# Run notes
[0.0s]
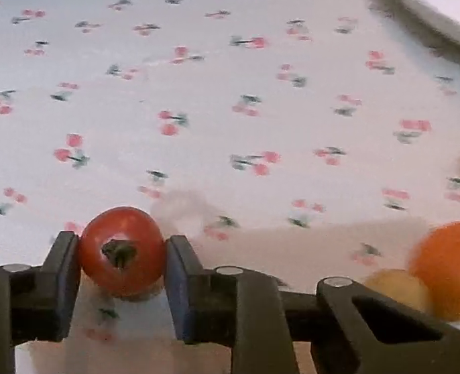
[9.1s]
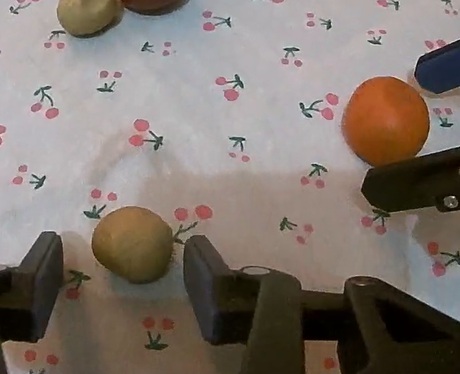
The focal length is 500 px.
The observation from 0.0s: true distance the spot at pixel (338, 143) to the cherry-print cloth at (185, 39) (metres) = 0.10
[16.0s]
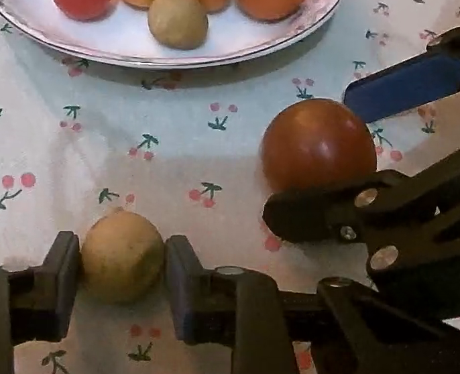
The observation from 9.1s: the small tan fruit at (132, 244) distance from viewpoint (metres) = 0.14
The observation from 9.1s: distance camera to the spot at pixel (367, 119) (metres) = 0.18
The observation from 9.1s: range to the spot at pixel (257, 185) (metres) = 0.19
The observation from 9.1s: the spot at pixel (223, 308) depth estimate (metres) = 0.10
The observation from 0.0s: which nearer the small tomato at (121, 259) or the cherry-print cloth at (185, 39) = small tomato
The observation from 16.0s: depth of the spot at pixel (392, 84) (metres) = 0.18
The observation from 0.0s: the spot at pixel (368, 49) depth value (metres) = 0.25
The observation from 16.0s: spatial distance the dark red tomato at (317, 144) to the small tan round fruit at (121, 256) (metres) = 0.07
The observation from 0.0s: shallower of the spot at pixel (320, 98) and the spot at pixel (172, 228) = spot at pixel (172, 228)
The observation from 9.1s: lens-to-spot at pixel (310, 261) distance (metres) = 0.18
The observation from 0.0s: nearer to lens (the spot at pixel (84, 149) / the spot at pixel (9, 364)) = spot at pixel (9, 364)
